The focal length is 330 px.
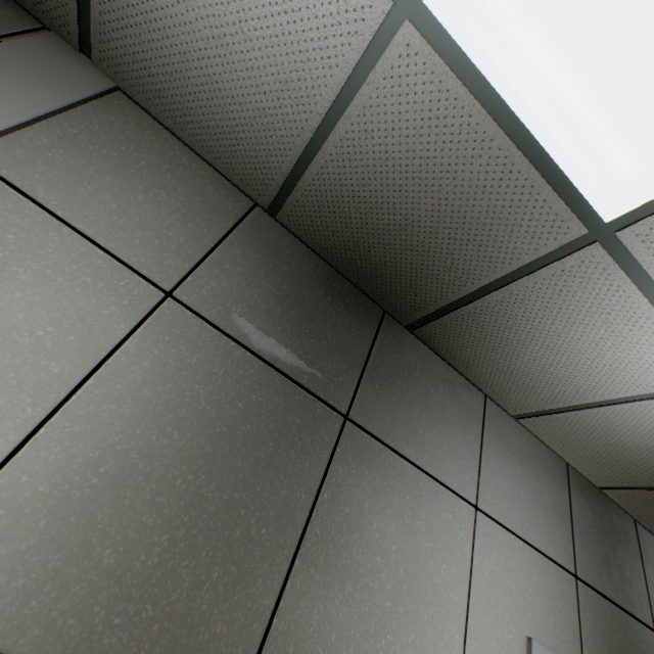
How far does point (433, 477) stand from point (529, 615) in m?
0.86

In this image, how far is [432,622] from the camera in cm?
136

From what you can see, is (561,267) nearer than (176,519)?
No

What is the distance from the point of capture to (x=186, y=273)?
1.35 meters

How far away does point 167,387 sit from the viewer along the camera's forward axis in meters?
1.15

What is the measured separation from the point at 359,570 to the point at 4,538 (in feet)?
3.69

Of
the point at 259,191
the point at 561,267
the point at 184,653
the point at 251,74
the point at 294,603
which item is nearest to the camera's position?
the point at 184,653

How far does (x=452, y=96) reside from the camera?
106cm

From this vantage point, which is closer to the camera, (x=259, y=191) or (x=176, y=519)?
(x=176, y=519)

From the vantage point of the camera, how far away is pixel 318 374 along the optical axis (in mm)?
1511

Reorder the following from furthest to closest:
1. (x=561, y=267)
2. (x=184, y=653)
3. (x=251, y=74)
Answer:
1. (x=561, y=267)
2. (x=251, y=74)
3. (x=184, y=653)

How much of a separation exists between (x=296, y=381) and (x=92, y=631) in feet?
3.07

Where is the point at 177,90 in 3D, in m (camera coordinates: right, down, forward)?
(-0.63, -1.00, 1.38)

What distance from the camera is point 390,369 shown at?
1.77m

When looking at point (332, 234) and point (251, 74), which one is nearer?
point (251, 74)

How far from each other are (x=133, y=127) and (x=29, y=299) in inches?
36.3

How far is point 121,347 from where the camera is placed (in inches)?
44.1

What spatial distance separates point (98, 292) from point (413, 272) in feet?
4.35

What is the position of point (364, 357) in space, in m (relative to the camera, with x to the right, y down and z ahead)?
(0.19, 0.16, 1.70)

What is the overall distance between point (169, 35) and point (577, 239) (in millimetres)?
1731

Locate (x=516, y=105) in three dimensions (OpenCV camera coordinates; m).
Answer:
(0.59, -0.69, 1.01)

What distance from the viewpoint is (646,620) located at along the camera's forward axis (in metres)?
2.19

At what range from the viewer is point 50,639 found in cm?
81
